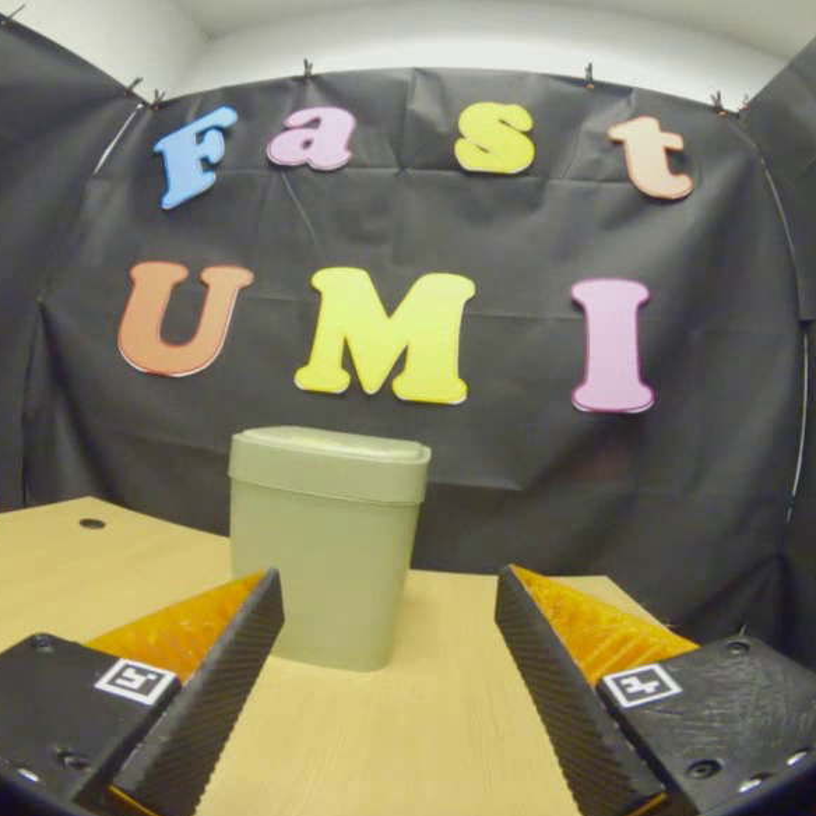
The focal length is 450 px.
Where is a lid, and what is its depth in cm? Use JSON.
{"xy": [327, 463], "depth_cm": 40.1}
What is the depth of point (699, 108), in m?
0.773
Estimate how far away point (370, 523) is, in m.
0.401
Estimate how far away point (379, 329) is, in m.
0.908
